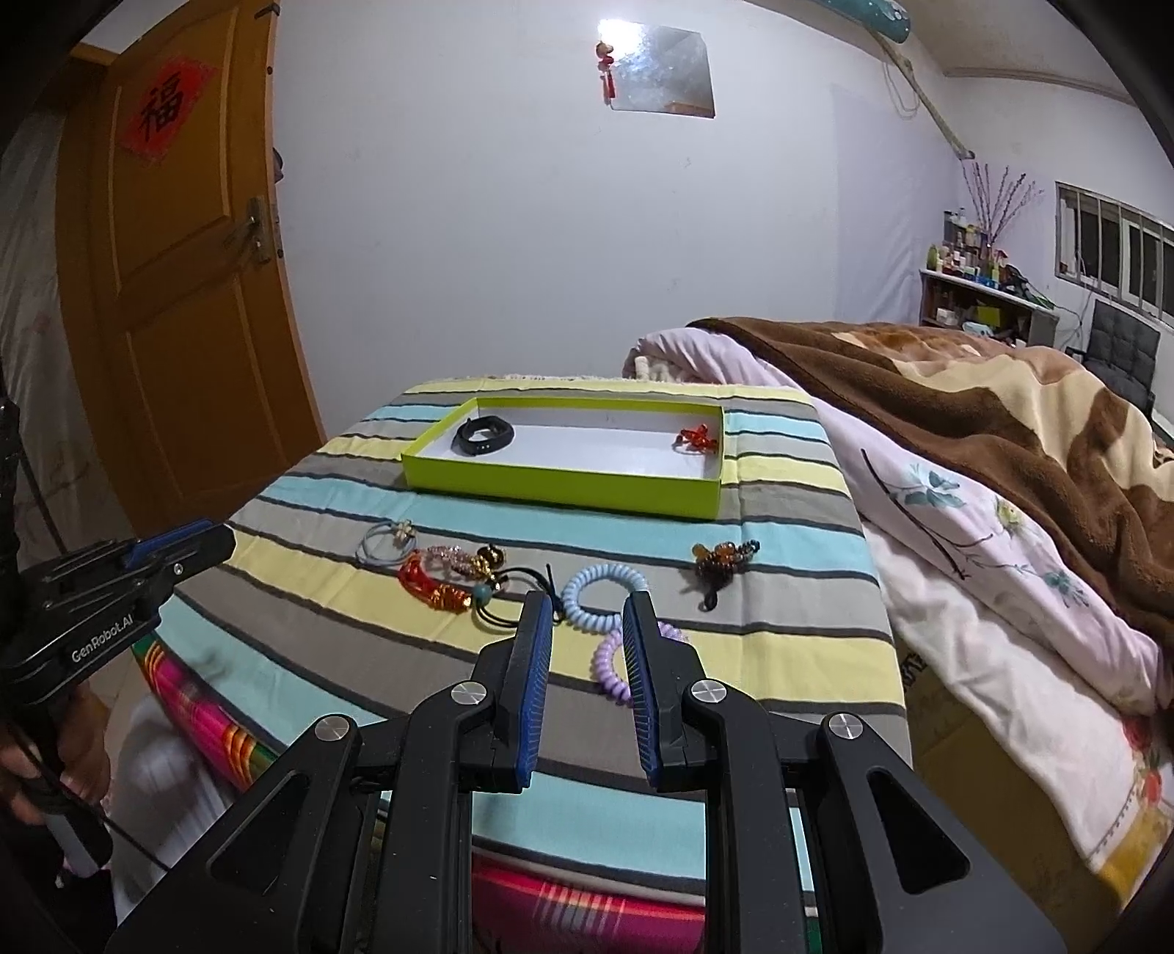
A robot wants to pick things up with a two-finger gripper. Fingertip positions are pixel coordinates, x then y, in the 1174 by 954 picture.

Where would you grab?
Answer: [[723, 538], [740, 597]]

